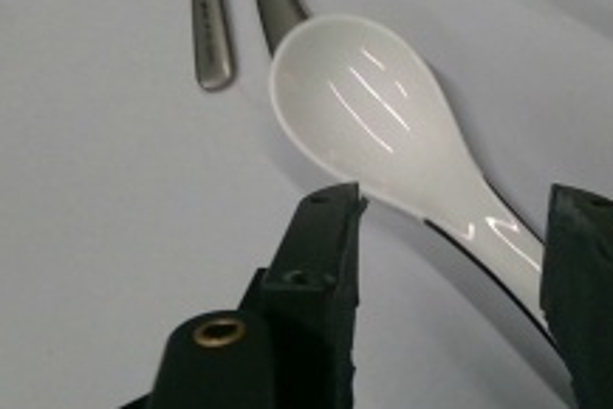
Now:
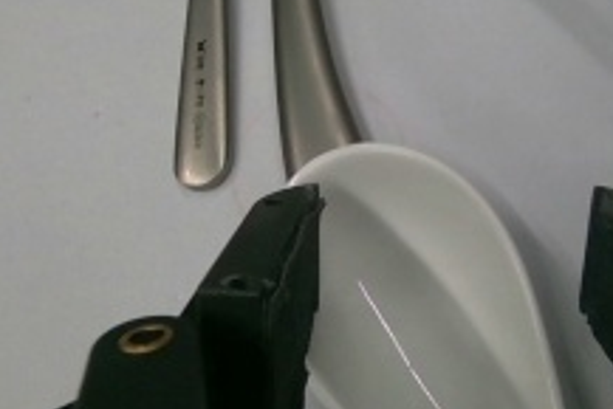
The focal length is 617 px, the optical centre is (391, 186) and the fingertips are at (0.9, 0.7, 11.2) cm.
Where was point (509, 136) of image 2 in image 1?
[420, 23]
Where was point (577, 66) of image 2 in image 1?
out of view
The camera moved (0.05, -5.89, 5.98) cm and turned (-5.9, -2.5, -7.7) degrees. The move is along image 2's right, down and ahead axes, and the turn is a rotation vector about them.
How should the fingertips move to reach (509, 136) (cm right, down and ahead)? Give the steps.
In image 1: (420, 23)
Lens distortion: small
With the camera's turn undone = (420, 23) rotated by (5.9, 2.5, 7.7) degrees = (475, -40)
Disparity in y = -40 − 136 = -176 px
Pixels from centre = -40 − 186 = -226 px
Depth = (focal length × move down − pixels from centre × move ahead) ÷ disparity = (617 × (-5.89) − (-226) × 5.98) ÷ (-176) = (-3634.13 − (-1351.48)) ÷ (-176) = -2282.65 ÷ (-176) = 13.0 cm
Right of the camera = (x − centre x) × depth ÷ focal length = (509 − 391) × 13.0 ÷ 617 = 2.5 cm
Down from the camera = (y − centre y) × depth ÷ focal length = (136 − 186) × 13.0 ÷ 617 = -1.1 cm
From the fingertips = (right, down, depth) − fingertips = (2.5, -1.1, 13.0) − (0.9, 0.7, 11.2) = (1.6, -1.8, 1.8) cm
Between the fingers? no
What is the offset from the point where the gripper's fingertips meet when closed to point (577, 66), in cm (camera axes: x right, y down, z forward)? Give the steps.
In image 1: out of view, so can't triangulate
Estimated depth ≈ 13.3 cm
Right of the camera = (x − centre x) × depth ÷ focal length = (577 − 391) × 13.3 ÷ 617 = 4.0 cm
Down from the camera = (y − centre y) × depth ÷ focal length = (66 − 186) × 13.3 ÷ 617 = -2.6 cm
From the fingertips = (right, down, depth) − fingertips = (4.0, -2.6, 13.3) − (0.9, 0.7, 11.2) = (3.1, -3.3, 2.1) cm
Between the fingers? no
